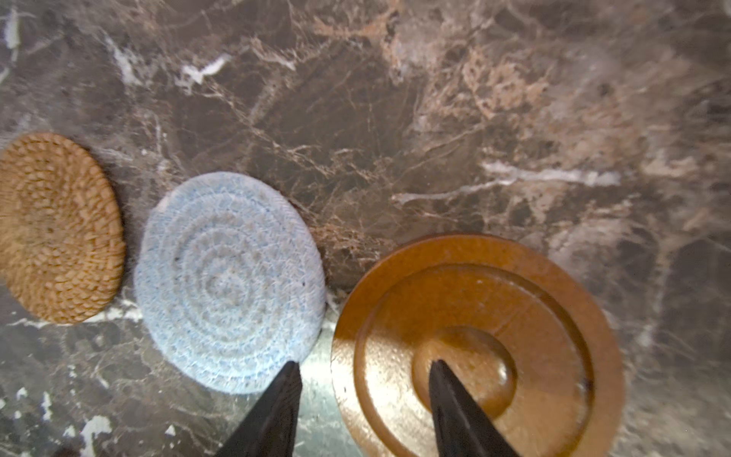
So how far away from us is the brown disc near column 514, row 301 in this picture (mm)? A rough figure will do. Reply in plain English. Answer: The brown disc near column 514, row 301 sits about 97 millimetres away.
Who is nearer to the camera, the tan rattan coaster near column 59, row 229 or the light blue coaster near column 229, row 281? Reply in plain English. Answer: The light blue coaster is closest.
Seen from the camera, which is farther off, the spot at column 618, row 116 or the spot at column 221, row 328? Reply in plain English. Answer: I'd go with the spot at column 221, row 328.
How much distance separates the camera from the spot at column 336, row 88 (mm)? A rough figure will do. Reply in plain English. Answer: I'd estimate 112 millimetres.
